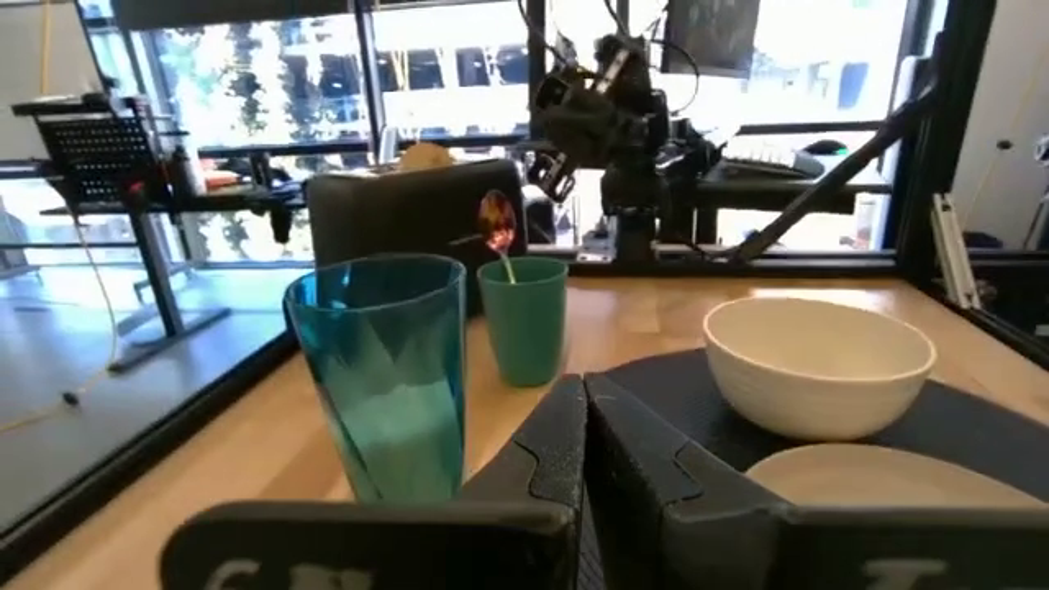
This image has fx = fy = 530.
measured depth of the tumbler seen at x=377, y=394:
252 millimetres
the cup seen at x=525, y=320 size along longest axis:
121 millimetres
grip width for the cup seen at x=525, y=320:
67 millimetres
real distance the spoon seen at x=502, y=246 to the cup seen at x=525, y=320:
86 millimetres
